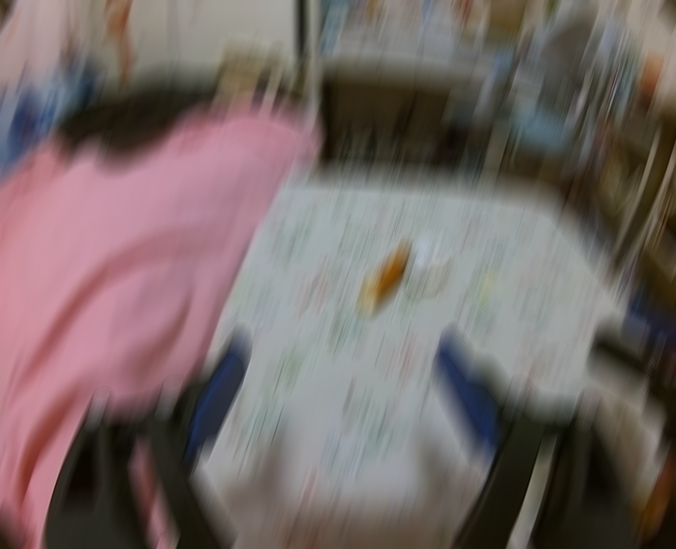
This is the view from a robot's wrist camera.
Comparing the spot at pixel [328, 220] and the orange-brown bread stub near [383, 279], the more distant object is the spot at pixel [328, 220].
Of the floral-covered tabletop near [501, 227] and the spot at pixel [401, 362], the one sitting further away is the floral-covered tabletop near [501, 227].
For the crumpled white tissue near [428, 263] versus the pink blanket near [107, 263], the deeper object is the crumpled white tissue.
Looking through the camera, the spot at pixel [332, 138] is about 1355 millimeters away.
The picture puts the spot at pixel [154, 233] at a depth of 228 millimeters.
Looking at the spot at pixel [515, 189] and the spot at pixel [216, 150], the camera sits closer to the spot at pixel [216, 150].
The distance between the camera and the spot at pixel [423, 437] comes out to 158 millimeters.
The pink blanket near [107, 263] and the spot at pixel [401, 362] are 260 millimeters apart.
